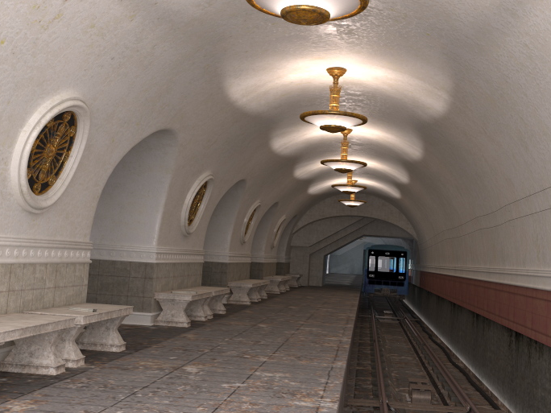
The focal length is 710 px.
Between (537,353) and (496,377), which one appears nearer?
(537,353)

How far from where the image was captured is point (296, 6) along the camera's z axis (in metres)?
5.51

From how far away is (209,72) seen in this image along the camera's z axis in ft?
30.2

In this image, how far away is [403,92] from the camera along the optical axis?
36.0 feet

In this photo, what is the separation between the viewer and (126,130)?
28.4ft

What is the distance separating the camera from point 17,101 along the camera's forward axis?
6.23 meters

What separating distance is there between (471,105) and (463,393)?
4742mm

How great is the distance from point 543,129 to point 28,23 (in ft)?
17.1

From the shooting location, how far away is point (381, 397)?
10840mm

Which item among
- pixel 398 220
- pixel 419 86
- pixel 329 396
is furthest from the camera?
pixel 398 220

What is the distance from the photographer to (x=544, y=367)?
9196 mm

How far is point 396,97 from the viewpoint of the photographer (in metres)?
11.5

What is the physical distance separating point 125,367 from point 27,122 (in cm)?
255

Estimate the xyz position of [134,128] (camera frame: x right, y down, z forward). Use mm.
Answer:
(-1726, -958, 8821)

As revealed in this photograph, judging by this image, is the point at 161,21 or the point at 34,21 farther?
the point at 161,21

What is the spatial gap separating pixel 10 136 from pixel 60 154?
1.25 meters

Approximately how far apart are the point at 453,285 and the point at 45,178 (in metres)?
13.2

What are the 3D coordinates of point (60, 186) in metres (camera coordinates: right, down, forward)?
(-2.21, -0.21, 7.45)

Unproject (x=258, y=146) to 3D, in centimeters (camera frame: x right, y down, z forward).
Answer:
(-35, -121, 1445)

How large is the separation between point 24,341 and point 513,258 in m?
7.30

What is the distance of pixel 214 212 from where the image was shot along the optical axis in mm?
17266

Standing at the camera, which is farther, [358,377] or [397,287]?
[397,287]

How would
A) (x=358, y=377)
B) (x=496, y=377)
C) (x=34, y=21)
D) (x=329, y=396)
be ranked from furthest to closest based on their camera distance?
1. (x=358, y=377)
2. (x=496, y=377)
3. (x=329, y=396)
4. (x=34, y=21)
